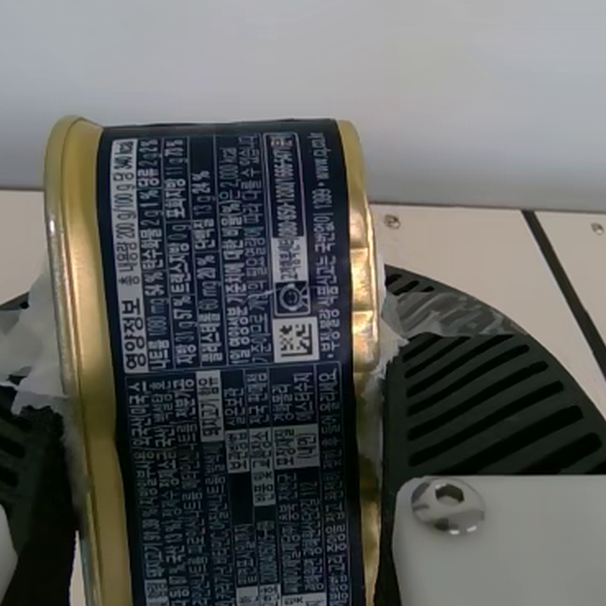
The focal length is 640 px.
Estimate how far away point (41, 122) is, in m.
0.457
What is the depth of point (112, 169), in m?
0.093
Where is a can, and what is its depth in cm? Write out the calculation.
Location: (234, 390)
Opposite edges: (64, 394), (376, 361)
Size in the image = √((376 − 64)² + (394 − 361)²) = 314 px
Real size ≈ 4.6 cm
Depth = focal length × real size / size in the image = 640 × 4.6 / 314 = 9.4 cm
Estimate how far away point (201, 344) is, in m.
0.094
